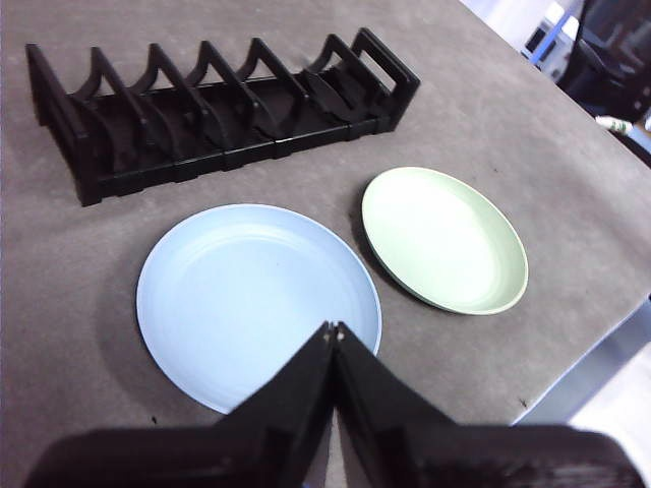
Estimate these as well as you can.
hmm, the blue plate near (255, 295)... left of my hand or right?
left

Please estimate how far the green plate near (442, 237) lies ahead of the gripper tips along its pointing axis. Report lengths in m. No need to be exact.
0.39 metres

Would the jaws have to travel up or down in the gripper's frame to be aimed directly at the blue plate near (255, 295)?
down

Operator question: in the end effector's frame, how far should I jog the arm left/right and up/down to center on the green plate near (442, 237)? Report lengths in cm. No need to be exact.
13 centimetres right and 11 centimetres down

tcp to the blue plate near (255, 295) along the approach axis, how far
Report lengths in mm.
243 millimetres

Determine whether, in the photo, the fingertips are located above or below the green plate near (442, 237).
below

